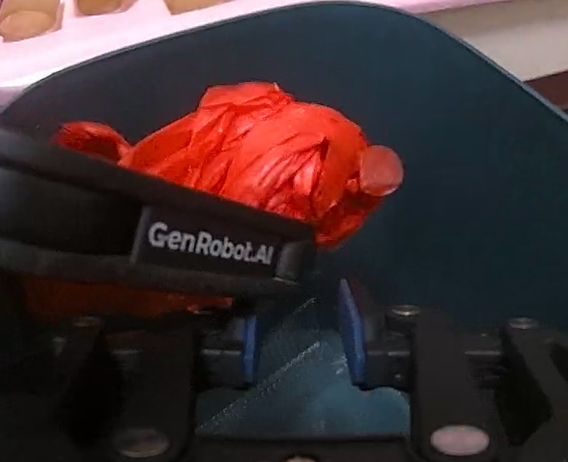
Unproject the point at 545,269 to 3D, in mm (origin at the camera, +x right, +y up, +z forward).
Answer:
(123, -21, 235)

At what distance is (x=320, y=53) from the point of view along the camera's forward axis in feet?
0.914

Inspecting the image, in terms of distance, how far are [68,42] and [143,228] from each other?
21.7 cm

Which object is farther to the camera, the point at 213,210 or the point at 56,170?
the point at 213,210

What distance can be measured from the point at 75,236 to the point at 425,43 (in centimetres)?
22.9

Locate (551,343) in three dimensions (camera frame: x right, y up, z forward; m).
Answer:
(0.045, -0.020, 0.083)

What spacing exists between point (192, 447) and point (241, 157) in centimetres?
13.1

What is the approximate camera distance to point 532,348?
0.082 metres

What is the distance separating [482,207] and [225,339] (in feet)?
0.676

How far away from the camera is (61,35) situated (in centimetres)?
26.0

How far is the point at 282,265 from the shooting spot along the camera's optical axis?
114 millimetres

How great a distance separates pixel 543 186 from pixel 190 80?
0.580ft

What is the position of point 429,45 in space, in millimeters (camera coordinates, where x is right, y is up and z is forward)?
(74, 92, 255)

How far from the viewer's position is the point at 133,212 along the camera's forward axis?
0.082 meters

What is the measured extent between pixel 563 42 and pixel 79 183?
1.344 feet

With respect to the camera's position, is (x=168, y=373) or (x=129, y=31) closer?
(x=168, y=373)

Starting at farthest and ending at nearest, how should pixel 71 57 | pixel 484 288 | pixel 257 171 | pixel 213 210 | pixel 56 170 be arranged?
1. pixel 484 288
2. pixel 71 57
3. pixel 257 171
4. pixel 213 210
5. pixel 56 170

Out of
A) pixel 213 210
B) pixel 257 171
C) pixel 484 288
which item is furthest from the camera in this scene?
pixel 484 288

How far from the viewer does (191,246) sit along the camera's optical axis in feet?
0.306

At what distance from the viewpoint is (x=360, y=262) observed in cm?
36.7

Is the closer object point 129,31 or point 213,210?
point 213,210

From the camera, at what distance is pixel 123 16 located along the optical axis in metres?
0.270

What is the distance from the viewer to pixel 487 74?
232 millimetres
